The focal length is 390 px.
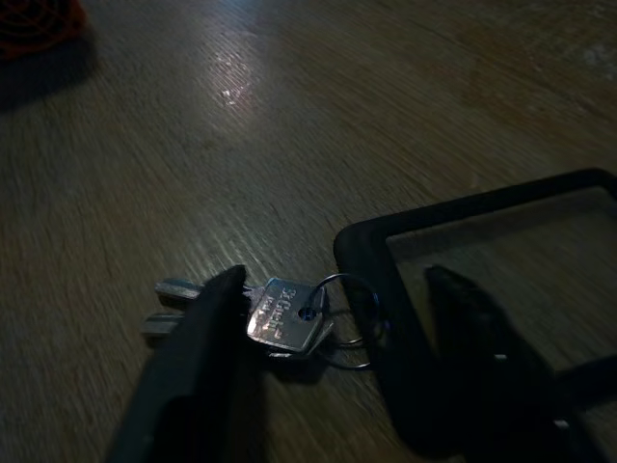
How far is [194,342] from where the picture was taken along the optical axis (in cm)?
7.6

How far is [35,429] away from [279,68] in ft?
0.591

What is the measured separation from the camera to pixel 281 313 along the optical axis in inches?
4.41

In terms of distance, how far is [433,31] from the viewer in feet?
0.729

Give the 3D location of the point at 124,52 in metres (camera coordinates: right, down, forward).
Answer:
(-0.106, -0.103, 0.219)

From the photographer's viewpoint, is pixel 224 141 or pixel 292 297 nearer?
pixel 292 297

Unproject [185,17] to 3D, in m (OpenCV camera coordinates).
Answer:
(-0.077, -0.135, 0.239)

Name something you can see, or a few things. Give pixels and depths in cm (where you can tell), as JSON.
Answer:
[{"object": "keys", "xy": [281, 316], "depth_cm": 11.1}, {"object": "thin ring", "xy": [347, 309]}]

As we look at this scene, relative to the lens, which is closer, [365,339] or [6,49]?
[365,339]

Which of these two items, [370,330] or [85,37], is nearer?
[370,330]

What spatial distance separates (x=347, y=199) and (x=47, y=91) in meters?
0.172

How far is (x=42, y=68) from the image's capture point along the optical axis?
0.214 m

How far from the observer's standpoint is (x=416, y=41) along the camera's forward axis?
0.707ft

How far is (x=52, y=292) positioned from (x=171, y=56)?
0.482 feet

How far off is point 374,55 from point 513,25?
9.3cm

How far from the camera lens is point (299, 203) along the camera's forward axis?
145 mm

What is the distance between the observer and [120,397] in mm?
104

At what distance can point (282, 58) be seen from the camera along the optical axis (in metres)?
0.208
